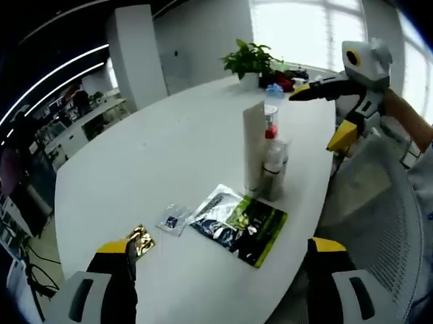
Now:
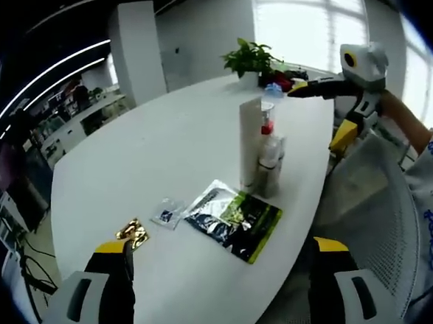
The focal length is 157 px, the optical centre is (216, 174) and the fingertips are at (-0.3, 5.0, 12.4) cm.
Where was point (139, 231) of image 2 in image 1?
[144, 238]
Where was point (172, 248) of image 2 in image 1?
[178, 254]
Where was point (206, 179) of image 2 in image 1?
[210, 184]
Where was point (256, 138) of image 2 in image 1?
[260, 143]
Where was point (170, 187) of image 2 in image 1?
[174, 192]
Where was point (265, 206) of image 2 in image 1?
[271, 210]
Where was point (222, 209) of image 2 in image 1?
[227, 214]
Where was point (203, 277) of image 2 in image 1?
[210, 282]
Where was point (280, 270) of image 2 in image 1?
[286, 273]
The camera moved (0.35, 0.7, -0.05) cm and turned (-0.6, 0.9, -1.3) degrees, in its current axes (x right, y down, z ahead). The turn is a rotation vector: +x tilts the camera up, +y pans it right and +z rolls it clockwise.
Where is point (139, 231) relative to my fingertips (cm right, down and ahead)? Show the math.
Same point in image 1: (144, 238)
Lens distortion: too large to triangulate
Estimated depth ≈ 26.7 cm
Right of the camera ≈ -15.4 cm
Down from the camera ≈ 11.2 cm
Offset = (right, down, depth) - fingertips = (-15.4, 11.2, 26.7) - (-0.3, 5.0, 12.4) = (-15.1, 6.2, 14.3) cm
Is that point where the fingertips would close? no
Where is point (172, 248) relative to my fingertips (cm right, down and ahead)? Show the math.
Same point in image 1: (178, 254)
Lens distortion: too large to triangulate
Estimated depth ≈ 24.0 cm
Right of the camera ≈ -7.7 cm
Down from the camera ≈ 12.7 cm
Offset = (right, down, depth) - fingertips = (-7.7, 12.7, 24.0) - (-0.3, 5.0, 12.4) = (-7.4, 7.7, 11.6) cm
Is that point where the fingertips would close? no
